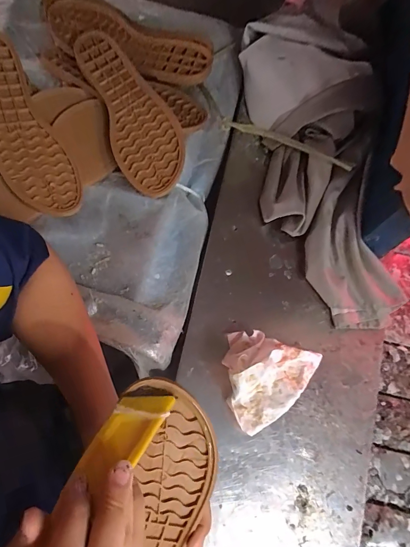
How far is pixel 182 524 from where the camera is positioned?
0.23 m

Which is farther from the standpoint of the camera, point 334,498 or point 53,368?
point 334,498

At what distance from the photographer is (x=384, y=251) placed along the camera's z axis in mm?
452

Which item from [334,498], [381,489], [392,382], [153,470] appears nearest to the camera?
[153,470]

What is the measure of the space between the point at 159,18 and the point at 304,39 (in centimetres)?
20.8

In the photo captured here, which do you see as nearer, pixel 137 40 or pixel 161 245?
pixel 161 245

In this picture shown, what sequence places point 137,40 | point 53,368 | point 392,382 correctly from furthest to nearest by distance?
point 137,40 → point 392,382 → point 53,368

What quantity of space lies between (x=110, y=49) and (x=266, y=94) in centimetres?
21.1

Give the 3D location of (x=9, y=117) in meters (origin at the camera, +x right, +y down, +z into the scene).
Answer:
(-0.238, -0.178, 0.422)

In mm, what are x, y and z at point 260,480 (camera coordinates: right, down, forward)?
(62, 232, 339)

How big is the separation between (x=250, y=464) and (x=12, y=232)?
0.34m

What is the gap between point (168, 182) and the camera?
44.3cm

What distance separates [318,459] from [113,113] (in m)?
0.49

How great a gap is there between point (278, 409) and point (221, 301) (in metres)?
0.14

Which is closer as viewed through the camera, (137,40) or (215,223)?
(215,223)

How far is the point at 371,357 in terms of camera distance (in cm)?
42.2

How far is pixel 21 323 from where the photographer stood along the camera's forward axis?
0.30m

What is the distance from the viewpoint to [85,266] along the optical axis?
0.42 m

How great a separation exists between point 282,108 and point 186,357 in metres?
0.34

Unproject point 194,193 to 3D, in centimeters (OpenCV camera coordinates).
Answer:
(-2.0, -9.5, 47.9)

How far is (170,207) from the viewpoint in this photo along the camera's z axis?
45.4cm

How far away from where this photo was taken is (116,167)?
0.47 m

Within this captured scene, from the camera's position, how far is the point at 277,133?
1.635 feet
